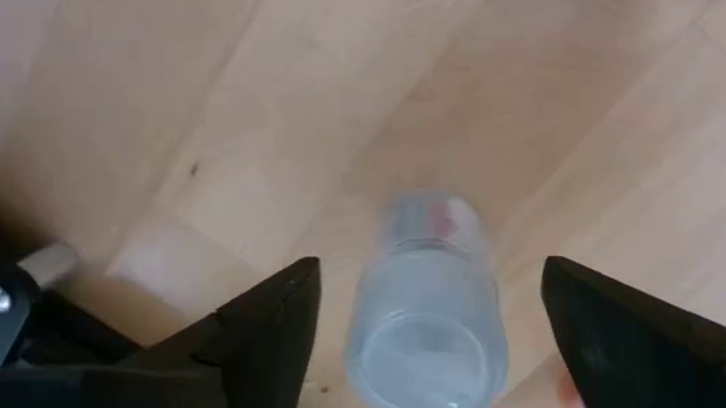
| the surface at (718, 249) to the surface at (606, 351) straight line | 9.1 centimeters |
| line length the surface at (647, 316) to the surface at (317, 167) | 9.1 centimeters |
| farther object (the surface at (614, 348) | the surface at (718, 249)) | The surface at (718, 249) |
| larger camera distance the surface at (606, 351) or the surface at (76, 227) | The surface at (76, 227) |
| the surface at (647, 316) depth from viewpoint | 6.9 centimeters |
